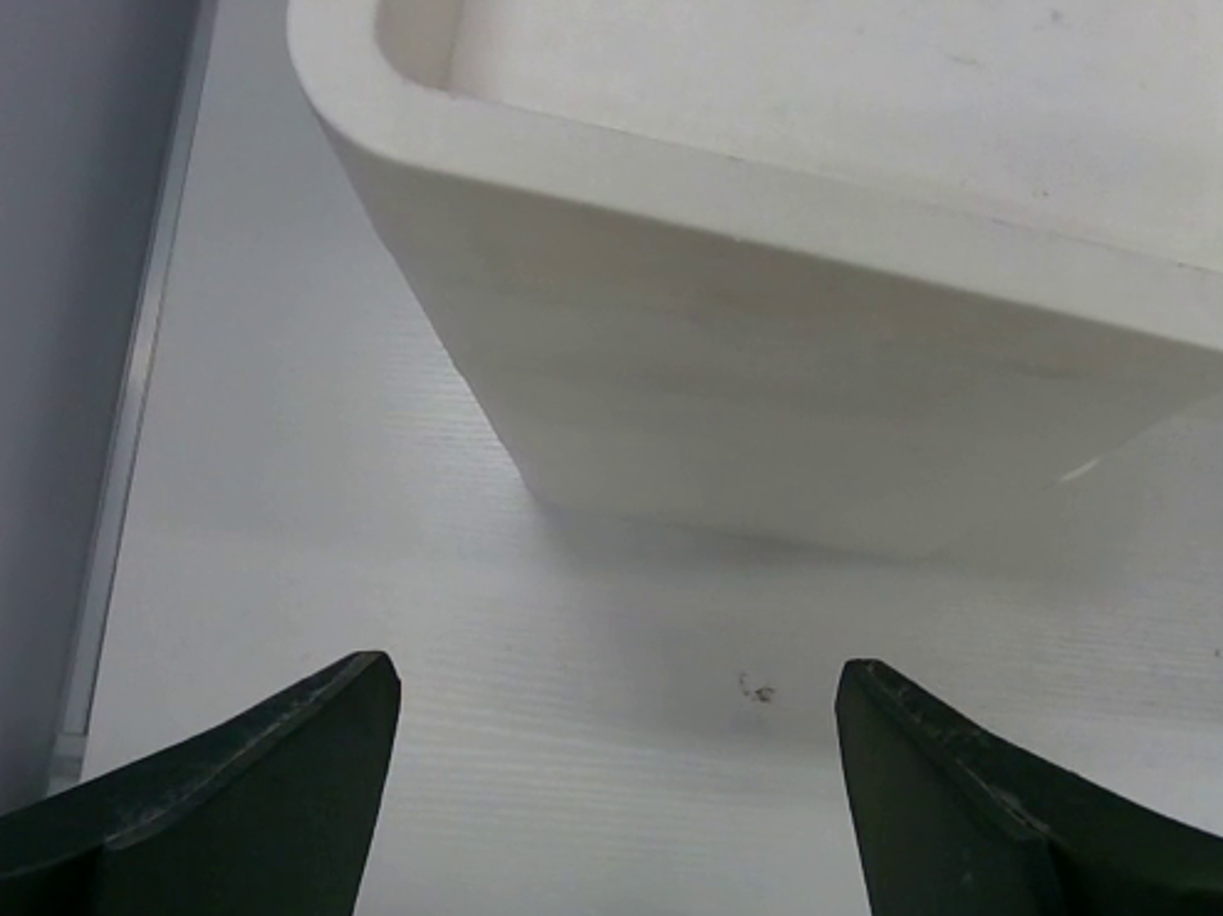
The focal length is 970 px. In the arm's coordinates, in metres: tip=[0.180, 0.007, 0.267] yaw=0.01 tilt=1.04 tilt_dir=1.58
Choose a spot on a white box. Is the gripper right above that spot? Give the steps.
White box: at (828, 251)
Going straight down, the gripper lands at: (633, 700)
Gap right in the image ≈ 0.035 m
Gap up in the image ≈ 0.071 m
Image right, in the arm's axes = (cos(yaw), sin(yaw)) = (cos(0.01), sin(0.01)) = (1.000, 0.010)
Image up, in the arm's axes = (-sin(yaw), cos(yaw)) = (-0.010, 1.000)
Move = gap right × image right + gap up × image up = 0.035 × (1.000, 0.010) + 0.071 × (-0.010, 1.000) = (0.034, 0.071) m
Target = tip + move = (0.180, 0.007) + (0.034, 0.071) = (0.214, 0.078) m
Length of the move = √(0.034² + 0.071²) = 0.079 m
Lined up (within 0.02 m)? 0.079 ≥ 0.02, so no
